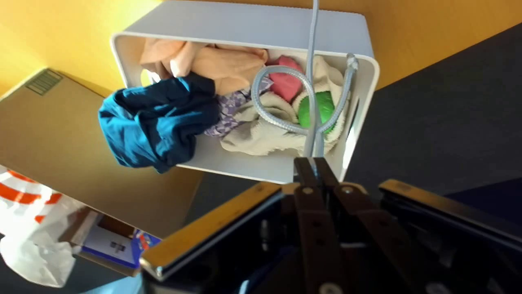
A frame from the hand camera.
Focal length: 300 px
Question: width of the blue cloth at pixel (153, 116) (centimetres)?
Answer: 20.0

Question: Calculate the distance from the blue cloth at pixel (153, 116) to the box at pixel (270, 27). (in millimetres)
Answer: 230

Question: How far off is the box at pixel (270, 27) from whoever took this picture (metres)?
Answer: 0.438

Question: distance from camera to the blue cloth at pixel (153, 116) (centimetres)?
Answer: 48.1

